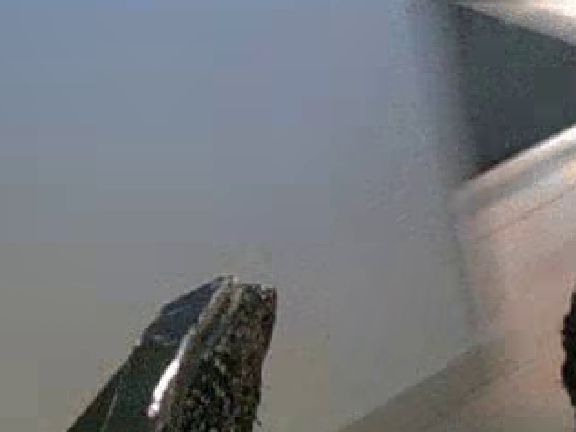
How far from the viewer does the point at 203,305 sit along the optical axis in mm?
97

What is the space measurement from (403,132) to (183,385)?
29.91 inches

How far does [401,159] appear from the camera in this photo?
2.733 ft

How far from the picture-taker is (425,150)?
0.835 metres

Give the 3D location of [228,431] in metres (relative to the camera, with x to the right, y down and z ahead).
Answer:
(-0.007, 0.026, 0.089)

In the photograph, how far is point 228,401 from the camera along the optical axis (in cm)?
9.0

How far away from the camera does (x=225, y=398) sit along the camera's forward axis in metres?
0.088

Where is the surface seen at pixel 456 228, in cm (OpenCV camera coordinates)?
(20.4, 1.5, 88.8)

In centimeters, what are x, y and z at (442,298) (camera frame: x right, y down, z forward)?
(19.2, 10.1, 91.6)

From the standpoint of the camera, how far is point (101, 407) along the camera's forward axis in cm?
8.3

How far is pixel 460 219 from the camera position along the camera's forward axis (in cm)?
88.6

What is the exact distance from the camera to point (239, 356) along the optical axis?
0.094 m

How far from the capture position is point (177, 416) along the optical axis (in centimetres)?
7.9
